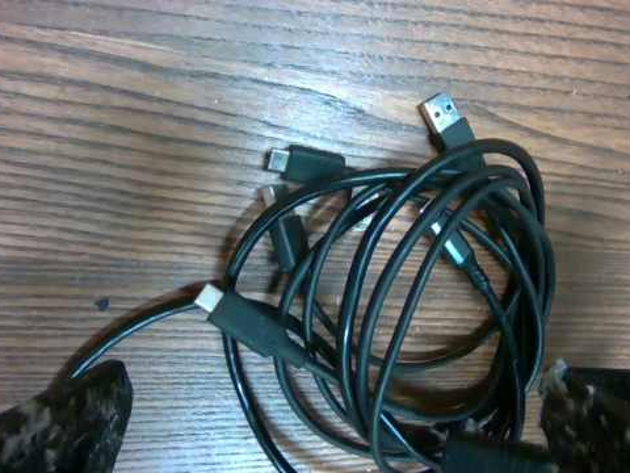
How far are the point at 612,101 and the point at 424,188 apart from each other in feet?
0.37

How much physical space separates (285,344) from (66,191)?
0.09 meters

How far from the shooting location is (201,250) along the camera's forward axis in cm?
15.7

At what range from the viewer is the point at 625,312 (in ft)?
0.68

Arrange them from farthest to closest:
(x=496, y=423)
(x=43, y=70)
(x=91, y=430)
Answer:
(x=496, y=423), (x=43, y=70), (x=91, y=430)

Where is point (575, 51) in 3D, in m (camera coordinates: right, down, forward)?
(0.115, -0.081, 0.179)

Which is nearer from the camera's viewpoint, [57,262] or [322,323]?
[57,262]

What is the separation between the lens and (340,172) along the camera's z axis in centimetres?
16.1

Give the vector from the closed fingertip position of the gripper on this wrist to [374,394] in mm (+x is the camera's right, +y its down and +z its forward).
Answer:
(15, 18, 45)

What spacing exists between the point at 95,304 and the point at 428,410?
0.14 meters

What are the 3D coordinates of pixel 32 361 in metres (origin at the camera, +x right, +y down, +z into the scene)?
(-0.096, 0.043, 0.150)

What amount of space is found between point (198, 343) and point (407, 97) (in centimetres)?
12.4

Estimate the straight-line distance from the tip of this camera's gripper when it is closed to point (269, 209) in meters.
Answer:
0.07

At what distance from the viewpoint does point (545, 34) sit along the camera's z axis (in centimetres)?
17.5

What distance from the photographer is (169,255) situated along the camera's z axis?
0.15 m

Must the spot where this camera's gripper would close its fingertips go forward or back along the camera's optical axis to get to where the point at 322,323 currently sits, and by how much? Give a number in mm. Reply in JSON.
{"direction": "forward", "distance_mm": 75}

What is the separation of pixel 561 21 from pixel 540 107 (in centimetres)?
3.7

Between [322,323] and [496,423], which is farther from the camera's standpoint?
[496,423]

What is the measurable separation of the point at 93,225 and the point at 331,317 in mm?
92

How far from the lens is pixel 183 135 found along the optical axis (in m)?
0.15

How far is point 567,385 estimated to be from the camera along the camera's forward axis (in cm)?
8.4

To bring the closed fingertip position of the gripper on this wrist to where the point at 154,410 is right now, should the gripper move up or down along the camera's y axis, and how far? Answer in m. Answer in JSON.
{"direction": "down", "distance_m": 0.031}

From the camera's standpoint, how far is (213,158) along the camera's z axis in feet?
0.50

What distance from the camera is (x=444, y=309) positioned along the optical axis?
183 mm

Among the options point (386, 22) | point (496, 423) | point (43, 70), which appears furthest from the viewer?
point (496, 423)

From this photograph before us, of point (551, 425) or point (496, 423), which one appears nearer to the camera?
point (551, 425)

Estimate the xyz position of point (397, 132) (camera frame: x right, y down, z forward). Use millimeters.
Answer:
(32, -41, 166)
